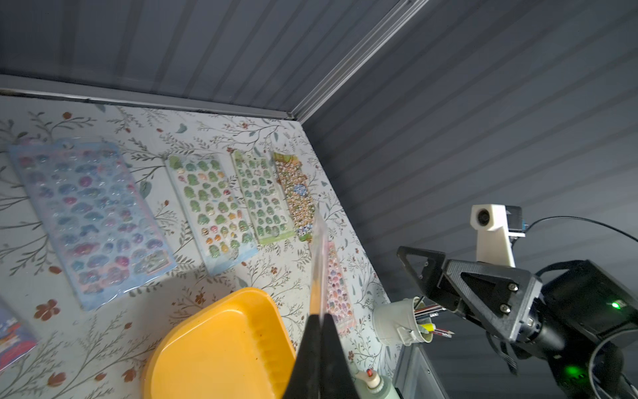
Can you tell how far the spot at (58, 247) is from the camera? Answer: 0.24 metres
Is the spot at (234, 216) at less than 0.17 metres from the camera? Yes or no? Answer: No
